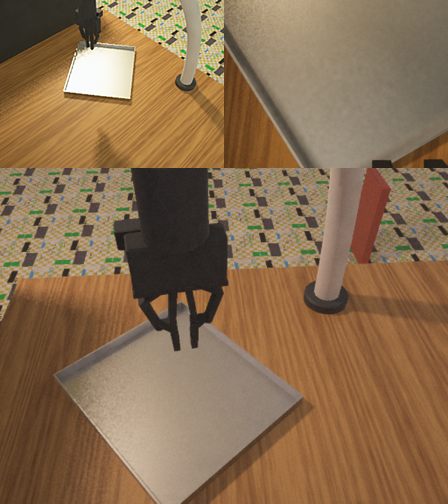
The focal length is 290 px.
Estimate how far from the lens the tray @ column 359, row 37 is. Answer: 31.6 cm.
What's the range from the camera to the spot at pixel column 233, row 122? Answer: 33.9 cm.
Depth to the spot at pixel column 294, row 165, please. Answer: 34.1 cm.
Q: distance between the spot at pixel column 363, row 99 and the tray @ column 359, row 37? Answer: 7.0 cm.
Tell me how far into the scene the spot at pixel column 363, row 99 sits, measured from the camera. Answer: 32.4 cm.
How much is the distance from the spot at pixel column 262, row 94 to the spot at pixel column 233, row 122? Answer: 5.1 cm.
